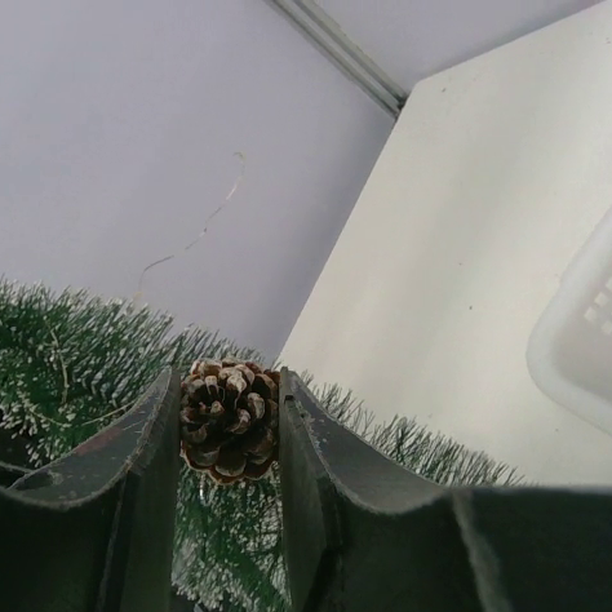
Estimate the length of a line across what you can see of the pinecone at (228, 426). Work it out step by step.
Real size ≈ 3.5 cm
Opposite edges: (227, 483), (231, 359)
Apparent size = √((231 - 227)² + (483 - 359)²) = 124 px
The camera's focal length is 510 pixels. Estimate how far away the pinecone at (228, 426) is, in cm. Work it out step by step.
Distance = focal length × real size / apparent size = 510 × 3.5 / 124 = 14.4 cm
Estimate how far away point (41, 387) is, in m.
0.20
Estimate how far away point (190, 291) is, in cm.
73.6
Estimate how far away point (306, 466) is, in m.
0.08
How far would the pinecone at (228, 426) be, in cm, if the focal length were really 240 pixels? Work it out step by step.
Distance = focal length × real size / apparent size = 240 × 3.5 / 124 = 6.8 cm
